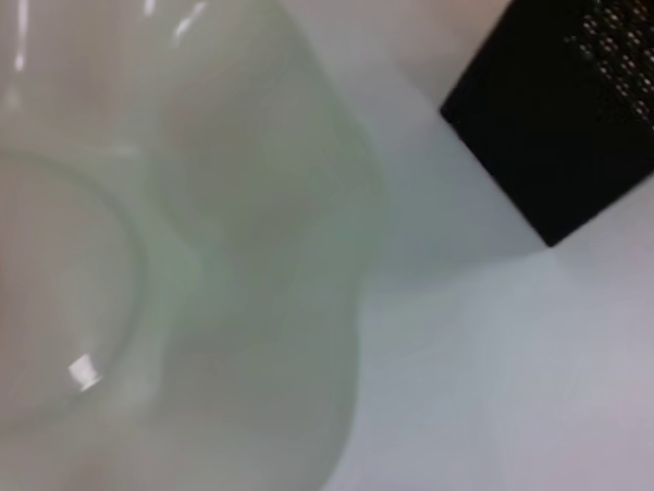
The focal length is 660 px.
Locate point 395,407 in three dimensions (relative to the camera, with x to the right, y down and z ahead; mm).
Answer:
(22, 53, 218)

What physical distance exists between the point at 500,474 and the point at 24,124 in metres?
0.20

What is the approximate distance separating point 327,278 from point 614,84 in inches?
4.22

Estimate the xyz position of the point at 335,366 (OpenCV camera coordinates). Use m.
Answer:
(0.003, 0.040, 0.219)

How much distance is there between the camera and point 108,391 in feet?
0.66

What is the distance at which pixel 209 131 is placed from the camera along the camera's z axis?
0.24 meters

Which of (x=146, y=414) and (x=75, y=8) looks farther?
(x=75, y=8)

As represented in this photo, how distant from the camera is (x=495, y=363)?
233mm

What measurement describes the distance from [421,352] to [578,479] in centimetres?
6.5

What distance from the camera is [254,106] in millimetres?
251

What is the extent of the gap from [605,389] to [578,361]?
13mm

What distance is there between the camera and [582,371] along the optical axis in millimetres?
240

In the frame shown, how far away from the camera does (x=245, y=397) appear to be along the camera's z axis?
0.683 ft

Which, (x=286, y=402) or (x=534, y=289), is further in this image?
(x=534, y=289)

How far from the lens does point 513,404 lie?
22.9 centimetres

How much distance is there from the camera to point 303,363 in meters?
0.22

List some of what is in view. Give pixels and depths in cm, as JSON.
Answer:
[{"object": "pen holder", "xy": [580, 105], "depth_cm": 20.8}]

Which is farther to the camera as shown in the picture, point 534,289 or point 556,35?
point 534,289
